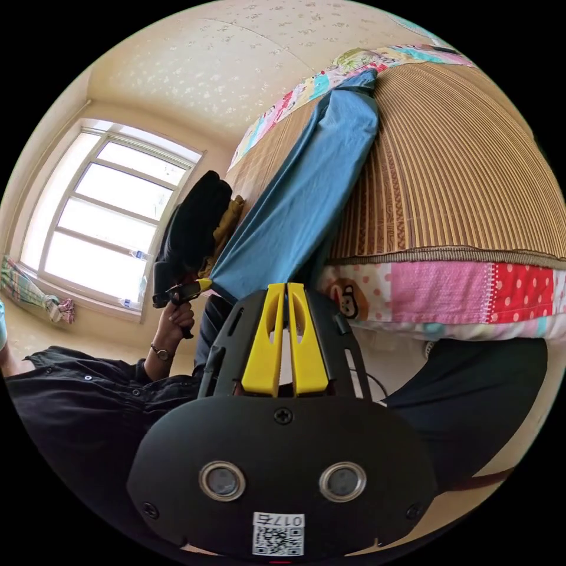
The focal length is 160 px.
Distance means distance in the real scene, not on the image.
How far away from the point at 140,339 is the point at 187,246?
4.637 ft

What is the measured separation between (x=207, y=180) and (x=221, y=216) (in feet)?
0.496

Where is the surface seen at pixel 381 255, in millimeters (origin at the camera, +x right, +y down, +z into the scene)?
(120, -41, 179)

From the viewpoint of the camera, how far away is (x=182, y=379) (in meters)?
0.310

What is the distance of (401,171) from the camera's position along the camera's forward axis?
0.165 meters

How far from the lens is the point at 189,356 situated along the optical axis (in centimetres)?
152.4

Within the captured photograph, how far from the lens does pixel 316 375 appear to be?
0.205 ft

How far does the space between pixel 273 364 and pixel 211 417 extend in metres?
0.033

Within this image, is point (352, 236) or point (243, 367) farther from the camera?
point (352, 236)

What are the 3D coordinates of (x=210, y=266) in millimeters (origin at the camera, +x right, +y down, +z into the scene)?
(-281, -88, 593)

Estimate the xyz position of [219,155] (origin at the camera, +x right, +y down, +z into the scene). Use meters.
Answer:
(-0.753, -1.570, 1.490)

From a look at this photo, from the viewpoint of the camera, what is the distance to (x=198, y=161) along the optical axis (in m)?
1.380

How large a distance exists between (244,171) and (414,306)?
0.937 meters

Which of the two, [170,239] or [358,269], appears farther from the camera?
[170,239]

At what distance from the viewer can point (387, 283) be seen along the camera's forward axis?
0.175m

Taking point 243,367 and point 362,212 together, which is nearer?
point 243,367

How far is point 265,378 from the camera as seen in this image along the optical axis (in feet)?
0.202

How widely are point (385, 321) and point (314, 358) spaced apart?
6.62 inches

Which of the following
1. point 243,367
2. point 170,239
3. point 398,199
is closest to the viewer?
point 243,367

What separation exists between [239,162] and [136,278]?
4.615 ft

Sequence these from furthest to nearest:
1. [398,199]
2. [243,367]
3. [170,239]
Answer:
1. [170,239]
2. [398,199]
3. [243,367]

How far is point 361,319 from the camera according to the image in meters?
0.210

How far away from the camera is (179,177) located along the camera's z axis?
56.30 inches
